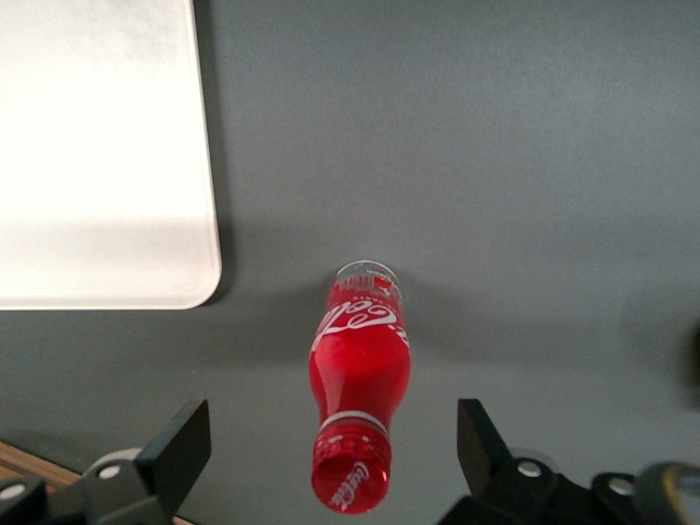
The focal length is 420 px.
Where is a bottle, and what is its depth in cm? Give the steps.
Position in the image: (360, 373)
Edges: (311, 387), (407, 387)
Size in pixels = 407 − 311 = 96 px
Physical size ≈ 4.2 cm
Depth = focal length × physical size ÷ size in pixels = 420 × 4.2 ÷ 96 = 18.4 cm
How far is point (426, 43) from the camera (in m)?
0.261
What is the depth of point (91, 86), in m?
0.272
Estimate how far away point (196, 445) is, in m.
0.129
